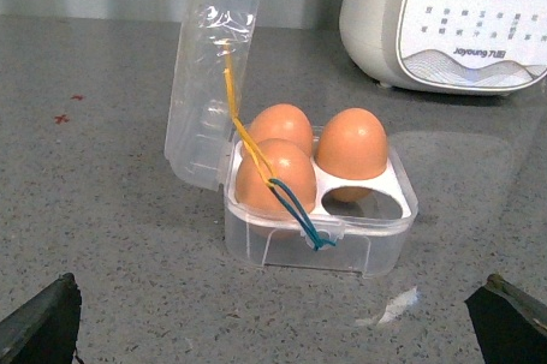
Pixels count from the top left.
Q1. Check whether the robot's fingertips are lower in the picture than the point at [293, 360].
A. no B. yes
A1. A.

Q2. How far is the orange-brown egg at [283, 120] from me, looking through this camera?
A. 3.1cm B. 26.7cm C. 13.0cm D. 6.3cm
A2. B.

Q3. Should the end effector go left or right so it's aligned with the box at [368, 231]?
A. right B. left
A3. A.

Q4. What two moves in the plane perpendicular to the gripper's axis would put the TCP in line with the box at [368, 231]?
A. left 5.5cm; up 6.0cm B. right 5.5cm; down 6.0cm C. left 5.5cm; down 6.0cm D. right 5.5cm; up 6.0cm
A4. B.

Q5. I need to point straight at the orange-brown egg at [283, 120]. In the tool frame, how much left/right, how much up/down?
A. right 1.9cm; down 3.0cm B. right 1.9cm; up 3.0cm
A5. A.

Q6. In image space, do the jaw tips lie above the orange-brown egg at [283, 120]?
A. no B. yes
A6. A.

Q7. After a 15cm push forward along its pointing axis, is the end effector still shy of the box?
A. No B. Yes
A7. A.

